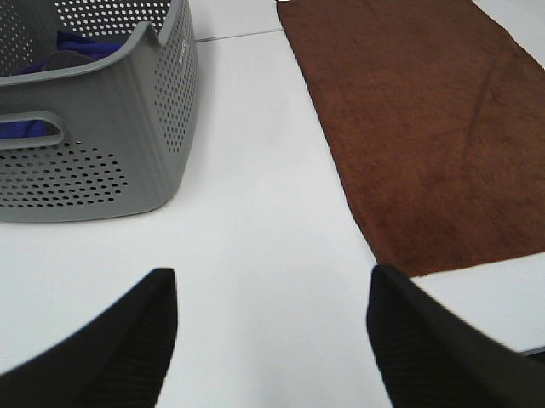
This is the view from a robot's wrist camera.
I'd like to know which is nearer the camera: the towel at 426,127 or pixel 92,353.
pixel 92,353
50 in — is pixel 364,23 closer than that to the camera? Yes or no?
yes
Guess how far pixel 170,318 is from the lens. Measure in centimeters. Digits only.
11.2
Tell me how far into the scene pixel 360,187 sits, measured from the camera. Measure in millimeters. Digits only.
470
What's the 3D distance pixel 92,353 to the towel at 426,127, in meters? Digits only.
0.518
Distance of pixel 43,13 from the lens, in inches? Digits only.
24.3
